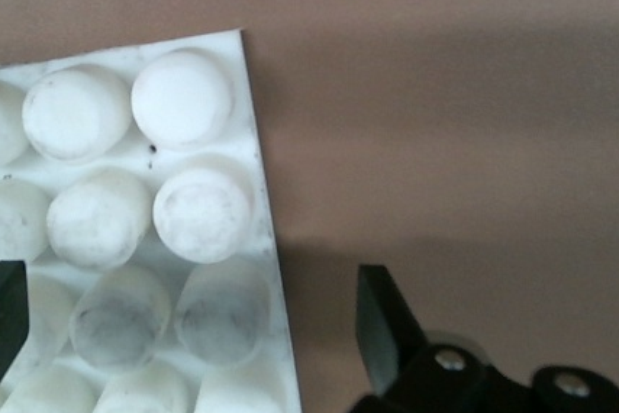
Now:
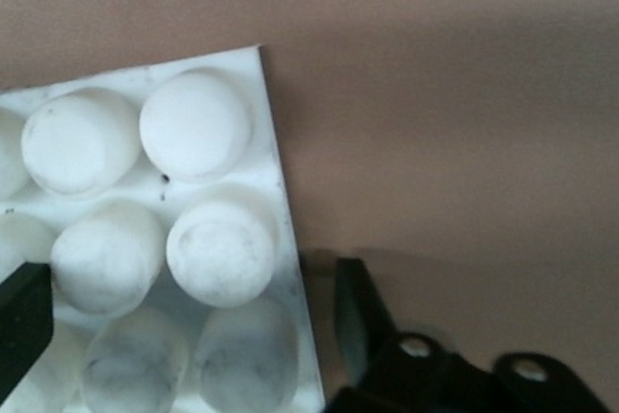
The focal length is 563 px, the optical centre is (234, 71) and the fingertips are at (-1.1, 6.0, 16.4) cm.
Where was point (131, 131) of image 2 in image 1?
[123, 104]
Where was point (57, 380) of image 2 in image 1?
[50, 329]
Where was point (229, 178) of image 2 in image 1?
[211, 148]
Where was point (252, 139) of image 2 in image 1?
[233, 113]
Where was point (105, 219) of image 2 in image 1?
[97, 183]
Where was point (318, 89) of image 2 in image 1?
[297, 73]
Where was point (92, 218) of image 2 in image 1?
[86, 182]
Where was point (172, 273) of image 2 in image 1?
[158, 232]
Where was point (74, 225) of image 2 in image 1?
[70, 188]
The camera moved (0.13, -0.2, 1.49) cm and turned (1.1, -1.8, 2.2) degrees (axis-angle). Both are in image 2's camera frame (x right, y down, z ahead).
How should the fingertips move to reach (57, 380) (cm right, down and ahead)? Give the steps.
In image 1: (50, 329)
Lens distortion: small
With the camera's turn undone = (50, 329) rotated by (-1.1, 1.8, -2.2) degrees = (78, 346)
Disparity in y = 346 - 380 = -34 px
Pixels from centre = 346 - 71 = 275 px
Depth = (focal length · move down - pixels from centre · move ahead) / disparity = (563 · (-0.2) - 275 · 1.49) / (-34) = (-112.6 - 409.75) / (-34) = -522.35 / (-34) = 15.4 cm
Right of the camera = (x - centre x) · depth / focal length = (57 - 234) · 15.4 / 563 = -4.8 cm
Down from the camera = (y - centre y) · depth / focal length = (380 - 71) · 15.4 / 563 = 8.5 cm
From the fingertips = (right, down, depth) - fingertips = (-4.8, 8.5, 15.4) - (-1.1, 6.0, 16.4) = (-3.7, 2.5, -1.0) cm
Between the fingers? no
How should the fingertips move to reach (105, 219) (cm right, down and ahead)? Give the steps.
In image 1: (97, 183)
Lens distortion: small
With the camera's turn undone = (97, 183) rotated by (-1.1, 1.8, -2.2) degrees = (120, 198)
Disparity in y = 198 - 219 = -21 px
Pixels from centre = 198 - 71 = 127 px
Depth = (focal length · move down - pixels from centre · move ahead) / disparity = (563 · (-0.2) - 127 · 1.49) / (-21) = (-112.6 - 189.23) / (-21) = -301.83 / (-21) = 14.4 cm
Right of the camera = (x - centre x) · depth / focal length = (105 - 234) · 14.4 / 563 = -3.3 cm
Down from the camera = (y - centre y) · depth / focal length = (219 - 71) · 14.4 / 563 = 3.8 cm
From the fingertips = (right, down, depth) - fingertips = (-3.3, 3.8, 14.4) - (-1.1, 6.0, 16.4) = (-2.2, -2.2, -2.0) cm
Between the fingers? no
